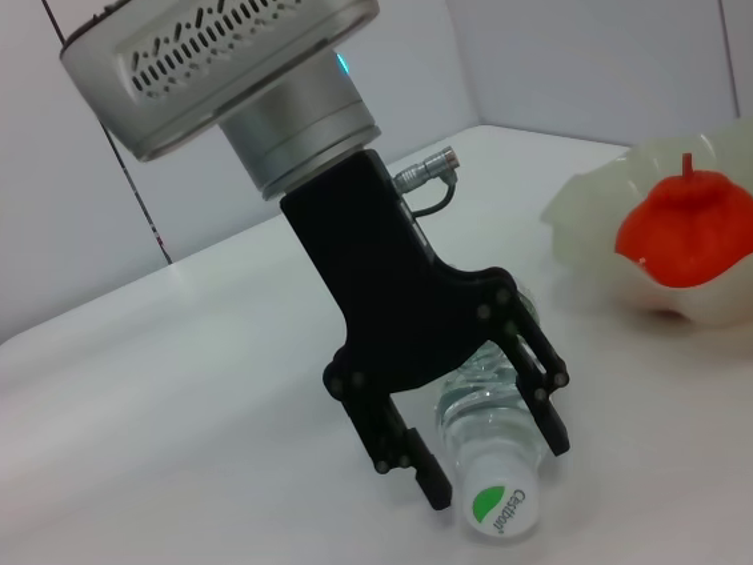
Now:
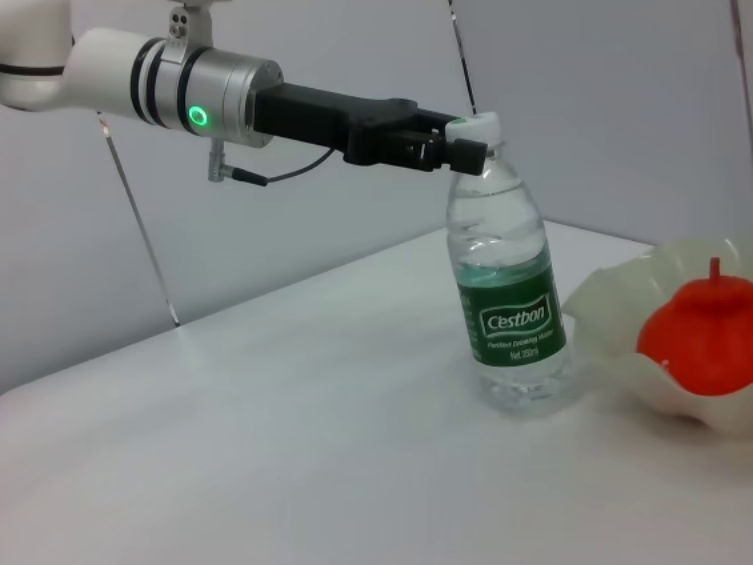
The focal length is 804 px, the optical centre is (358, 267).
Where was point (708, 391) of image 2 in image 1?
[683, 283]
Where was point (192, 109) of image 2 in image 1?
moved
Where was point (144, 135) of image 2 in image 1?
hidden
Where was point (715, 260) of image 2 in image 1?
[687, 156]
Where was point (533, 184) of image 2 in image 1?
[512, 100]
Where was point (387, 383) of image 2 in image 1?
hidden
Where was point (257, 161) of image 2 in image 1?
hidden
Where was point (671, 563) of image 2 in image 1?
[653, 447]
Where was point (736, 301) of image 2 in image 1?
[709, 195]
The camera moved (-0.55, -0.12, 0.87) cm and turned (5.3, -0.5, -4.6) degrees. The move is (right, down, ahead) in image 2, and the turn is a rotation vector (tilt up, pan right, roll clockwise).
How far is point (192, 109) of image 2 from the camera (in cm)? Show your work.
Same point in image 1: it moved, so can't triangulate
Depth by eye ~ 51.1 cm
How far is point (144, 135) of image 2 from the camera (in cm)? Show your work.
Same point in image 1: hidden, so can't triangulate
Depth by eye ~ 84.7 cm
